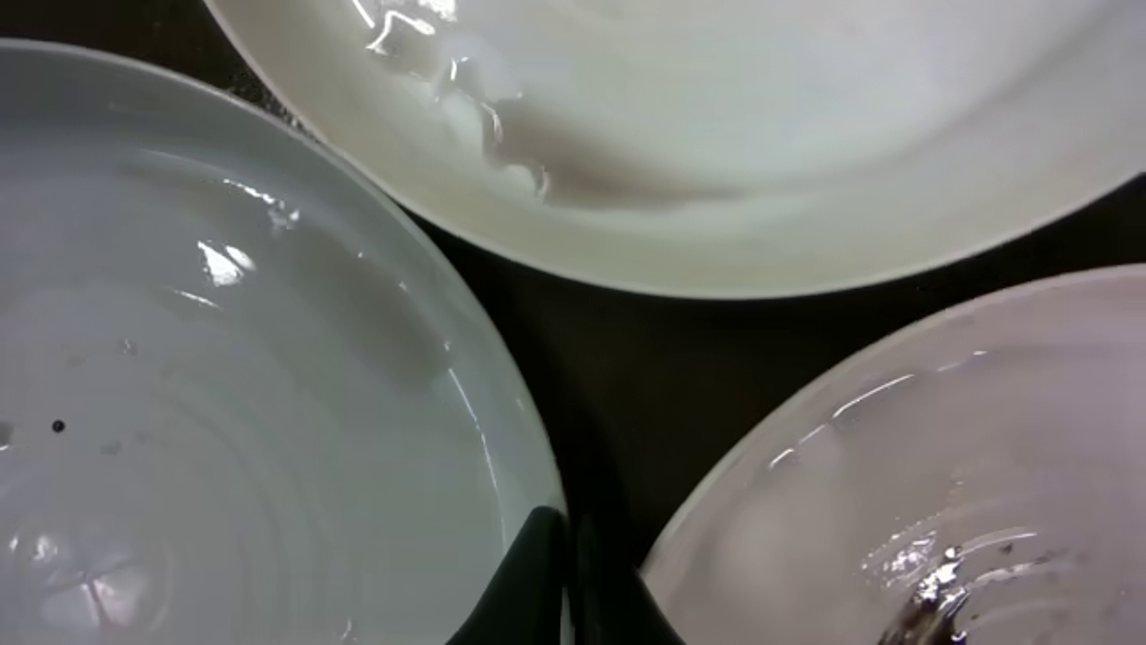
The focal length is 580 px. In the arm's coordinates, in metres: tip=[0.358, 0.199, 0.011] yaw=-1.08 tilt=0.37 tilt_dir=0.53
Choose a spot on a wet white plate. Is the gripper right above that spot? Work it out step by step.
Wet white plate: pixel (726, 149)
Going straight down, the gripper lands at: (568, 496)
Error right in the picture ≈ 0.028 m
Error up in the picture ≈ 0.065 m
Picture right, in the arm's axes = (cos(yaw), sin(yaw)) = (cos(-1.08), sin(-1.08)) = (0.471, -0.882)
Picture up, in the arm's axes = (-sin(yaw), cos(yaw)) = (0.882, 0.471)
Move = error right × picture right + error up × picture up = 0.028 × (0.471, -0.882) + 0.065 × (0.882, 0.471) = (0.071, 0.006) m
Goal = tip + move = (0.358, 0.199) + (0.071, 0.006) = (0.429, 0.205) m
Distance to move = √(0.071² + 0.006²) = 0.071 m
Lined up (within 0.02 m)? 0.071 ≥ 0.02, so no
